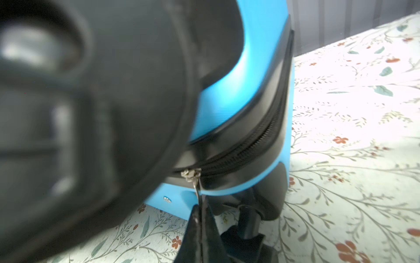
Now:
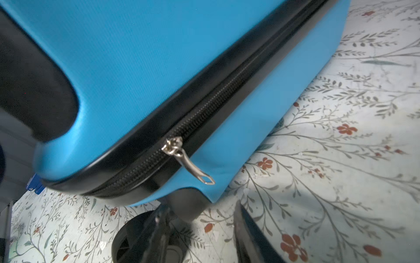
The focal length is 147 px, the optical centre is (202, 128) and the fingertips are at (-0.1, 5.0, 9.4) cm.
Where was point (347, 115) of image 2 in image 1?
[335, 130]
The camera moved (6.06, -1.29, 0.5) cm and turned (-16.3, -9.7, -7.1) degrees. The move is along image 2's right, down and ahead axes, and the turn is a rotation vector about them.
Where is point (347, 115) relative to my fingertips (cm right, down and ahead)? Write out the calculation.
Same point in image 1: (335, 130)
Lens distortion: small
Corrected for the turn = (335, 130) rotated by (16.3, 9.7, 7.1) degrees = (394, 106)
Parallax in x = 394 - 347 = 47 px
Pixels from centre = 394 - 202 = 192 px
Depth = (focal length · move right - pixels from centre · move ahead) / parallax = (147 · 6.06 - 192 · 0.5) / 47 = (890.82 - 96) / 47 = 794.82 / 47 = 16.9 cm
Right of the camera = (x - centre x) · depth / focal length = (347 - 202) · 16.9 / 147 = 16.7 cm
Down from the camera = (y - centre y) · depth / focal length = (115 - 128) · 16.9 / 147 = -1.5 cm
From the fingertips = (right, down, depth) - fingertips = (16.7, -1.5, 16.9) - (-0.1, 5.0, 9.4) = (16.8, -6.5, 7.5) cm
Between the fingers? no
